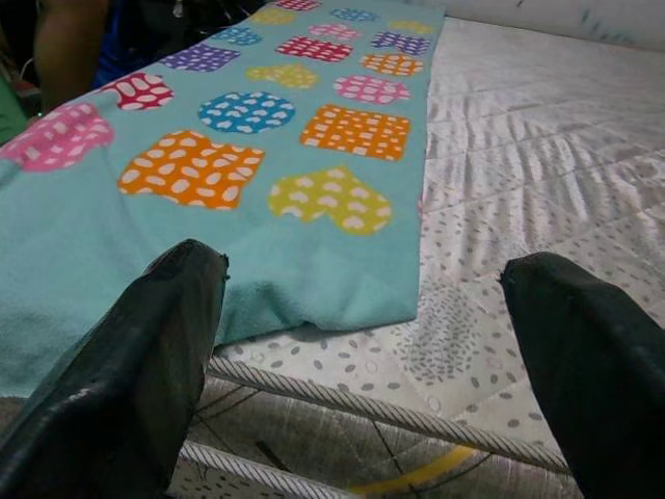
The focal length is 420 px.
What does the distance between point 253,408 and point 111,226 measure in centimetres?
20.9

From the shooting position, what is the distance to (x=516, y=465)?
0.253 meters

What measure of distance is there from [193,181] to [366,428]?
0.302m

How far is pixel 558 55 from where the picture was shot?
1.043 metres

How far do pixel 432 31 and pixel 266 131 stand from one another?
722 mm

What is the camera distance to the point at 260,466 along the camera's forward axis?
29.0 cm

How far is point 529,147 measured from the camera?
0.603m

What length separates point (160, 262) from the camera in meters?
0.084

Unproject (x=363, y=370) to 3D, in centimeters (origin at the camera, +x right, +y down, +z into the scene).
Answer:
(2.1, 8.5, 29.0)

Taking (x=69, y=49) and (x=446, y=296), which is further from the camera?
(x=69, y=49)

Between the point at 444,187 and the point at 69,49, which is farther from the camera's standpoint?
the point at 69,49

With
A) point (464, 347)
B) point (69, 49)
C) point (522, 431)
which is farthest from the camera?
point (69, 49)

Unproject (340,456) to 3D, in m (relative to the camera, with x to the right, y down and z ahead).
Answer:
(0.005, 0.134, 0.268)

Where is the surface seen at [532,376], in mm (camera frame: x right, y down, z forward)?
(43, 28, 91)

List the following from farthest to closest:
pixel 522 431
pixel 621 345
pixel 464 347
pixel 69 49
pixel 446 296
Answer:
pixel 69 49, pixel 446 296, pixel 464 347, pixel 522 431, pixel 621 345

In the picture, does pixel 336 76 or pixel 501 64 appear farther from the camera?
pixel 501 64

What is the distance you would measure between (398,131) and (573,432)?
54.6cm

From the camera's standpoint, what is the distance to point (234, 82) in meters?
0.668

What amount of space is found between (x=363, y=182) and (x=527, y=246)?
0.597 feet

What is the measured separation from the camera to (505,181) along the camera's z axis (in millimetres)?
518

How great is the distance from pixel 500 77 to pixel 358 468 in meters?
0.815

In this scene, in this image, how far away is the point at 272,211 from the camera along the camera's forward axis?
1.357 feet

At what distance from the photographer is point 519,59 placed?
3.171 feet
